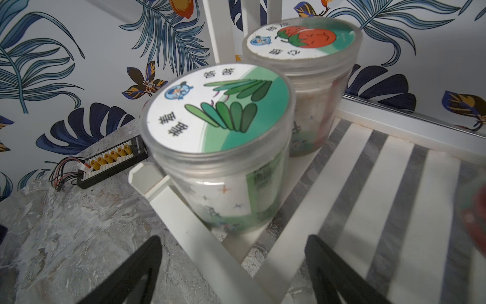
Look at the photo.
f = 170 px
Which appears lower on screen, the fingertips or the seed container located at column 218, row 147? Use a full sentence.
In the 2D image, the fingertips appear lower than the seed container located at column 218, row 147.

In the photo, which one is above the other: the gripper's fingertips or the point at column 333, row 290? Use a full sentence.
In the photo, the gripper's fingertips are above the point at column 333, row 290.

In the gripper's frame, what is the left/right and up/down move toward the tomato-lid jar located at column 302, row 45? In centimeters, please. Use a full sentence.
To center the tomato-lid jar located at column 302, row 45 on the tool axis, the gripper moves 4.5 cm to the right and 9.5 cm up.

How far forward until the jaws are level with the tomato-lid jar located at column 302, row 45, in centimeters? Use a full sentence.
The tomato-lid jar located at column 302, row 45 lies ahead of the gripper tips, along the gripper axis, by 7.2 cm.

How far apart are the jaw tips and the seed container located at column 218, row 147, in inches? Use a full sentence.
The seed container located at column 218, row 147 is located 2.3 in from the end effector's fingertips.

